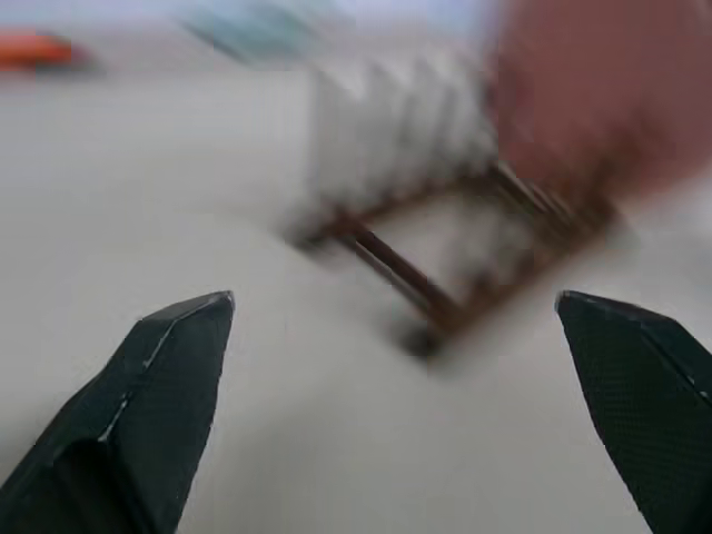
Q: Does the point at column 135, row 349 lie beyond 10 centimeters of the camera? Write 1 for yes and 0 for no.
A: 0
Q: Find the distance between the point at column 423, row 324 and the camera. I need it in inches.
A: 8.8 inches from the camera.
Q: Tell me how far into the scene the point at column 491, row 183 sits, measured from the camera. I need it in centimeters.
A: About 35.2 centimeters.
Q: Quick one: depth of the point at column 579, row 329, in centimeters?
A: Roughly 9.4 centimeters.
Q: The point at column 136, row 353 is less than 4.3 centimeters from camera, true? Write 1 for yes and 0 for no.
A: 0
